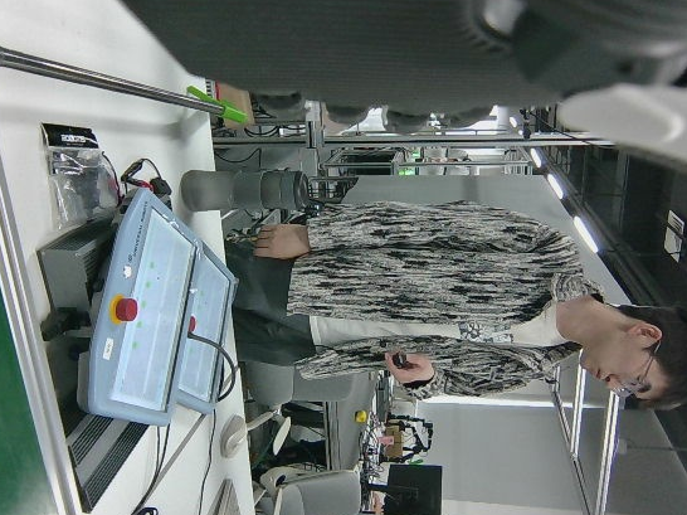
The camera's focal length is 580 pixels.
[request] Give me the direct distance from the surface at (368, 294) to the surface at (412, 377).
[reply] 8.7 inches
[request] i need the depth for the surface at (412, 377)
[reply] 52.1 inches
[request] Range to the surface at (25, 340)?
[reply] 13.0 inches
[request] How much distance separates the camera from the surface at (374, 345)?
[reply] 53.3 inches
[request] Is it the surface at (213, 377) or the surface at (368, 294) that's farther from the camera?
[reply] The surface at (368, 294)
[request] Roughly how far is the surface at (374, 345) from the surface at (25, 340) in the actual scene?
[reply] 42.0 inches
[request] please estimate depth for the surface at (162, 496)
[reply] 41.0 inches
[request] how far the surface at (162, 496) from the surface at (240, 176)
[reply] 23.5 inches
